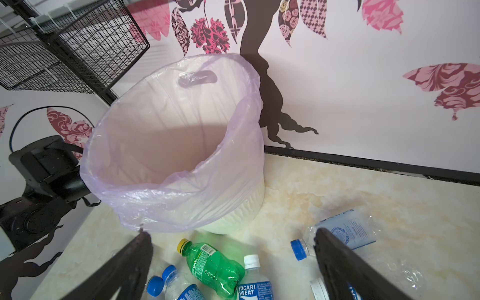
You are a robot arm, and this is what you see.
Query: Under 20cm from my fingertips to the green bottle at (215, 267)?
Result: No
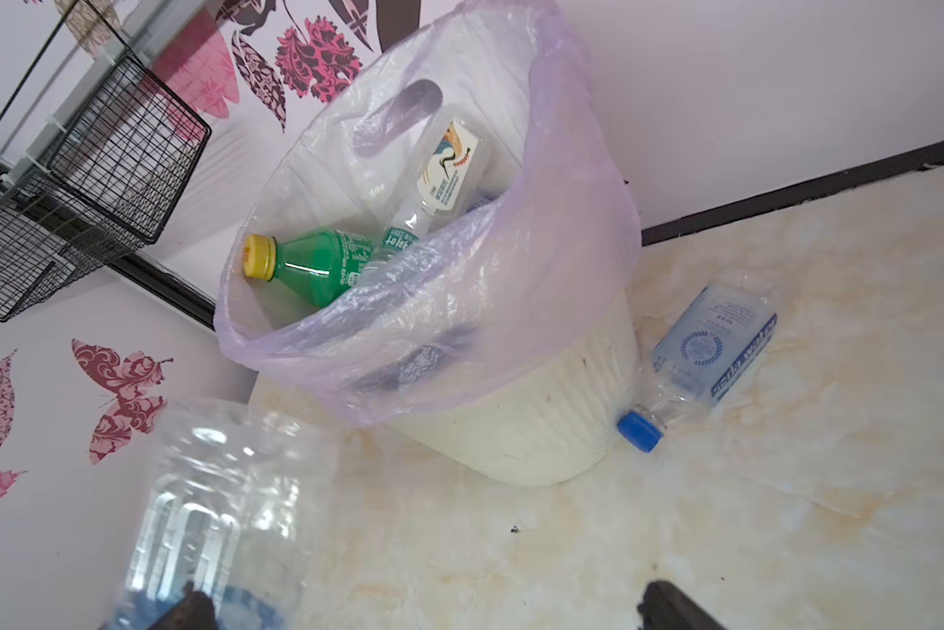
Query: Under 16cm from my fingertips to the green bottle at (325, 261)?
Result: No
